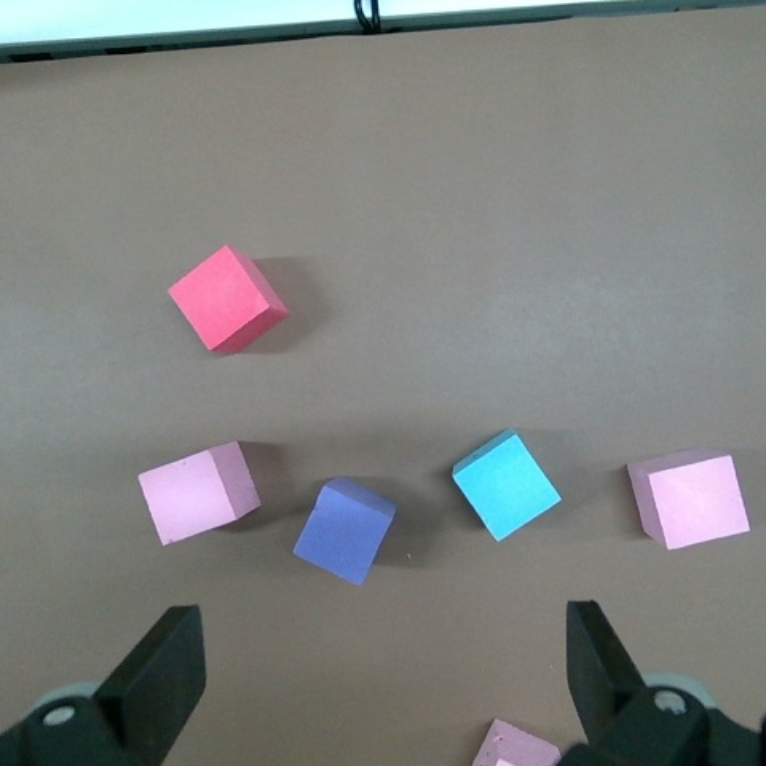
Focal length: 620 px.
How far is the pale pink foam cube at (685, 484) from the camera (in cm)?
46.3
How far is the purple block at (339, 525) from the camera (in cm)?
46.9
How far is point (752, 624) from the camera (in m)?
0.511
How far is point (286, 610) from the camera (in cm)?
53.5
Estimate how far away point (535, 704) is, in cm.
52.3
